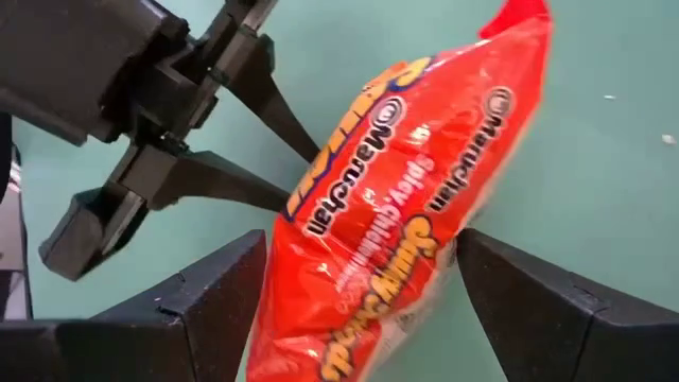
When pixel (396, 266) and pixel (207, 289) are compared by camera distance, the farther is pixel (396, 266).
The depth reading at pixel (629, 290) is 11.9 cm.
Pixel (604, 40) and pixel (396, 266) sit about 13.8 cm from each other.
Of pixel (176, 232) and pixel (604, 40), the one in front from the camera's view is pixel (604, 40).
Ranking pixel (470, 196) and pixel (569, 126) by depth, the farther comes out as pixel (569, 126).
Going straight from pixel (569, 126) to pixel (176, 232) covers 25.2 cm.
